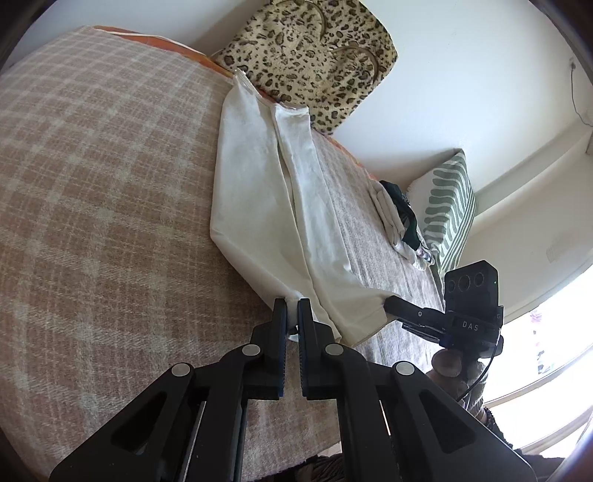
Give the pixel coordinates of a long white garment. (259, 200)
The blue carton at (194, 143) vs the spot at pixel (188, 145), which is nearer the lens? No blue carton in view, so I can't say.
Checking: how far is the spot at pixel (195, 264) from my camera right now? Close to 0.156 meters.
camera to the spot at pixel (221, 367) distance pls 0.068 meters.
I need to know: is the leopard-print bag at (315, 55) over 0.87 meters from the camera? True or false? False.
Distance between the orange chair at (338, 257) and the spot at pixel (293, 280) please I can't spot any orange chair.
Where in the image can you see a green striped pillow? (449, 207)
